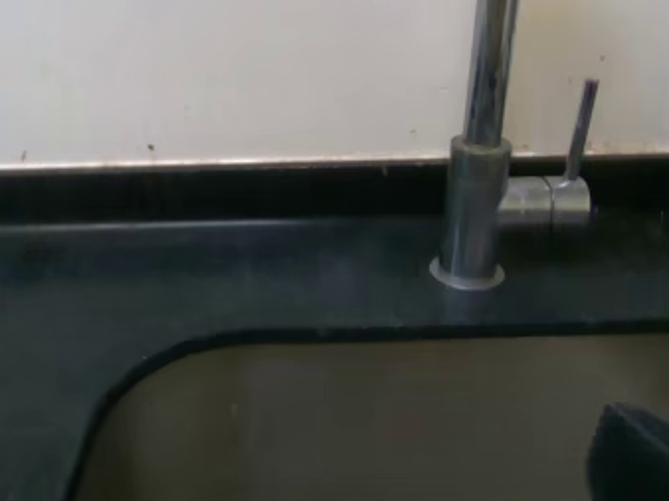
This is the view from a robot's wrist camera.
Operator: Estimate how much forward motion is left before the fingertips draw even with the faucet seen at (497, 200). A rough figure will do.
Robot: Roughly 28 cm.
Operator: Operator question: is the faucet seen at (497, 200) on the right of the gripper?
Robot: yep
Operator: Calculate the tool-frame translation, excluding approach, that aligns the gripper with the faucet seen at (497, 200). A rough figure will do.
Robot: 13 cm right, 11 cm down.
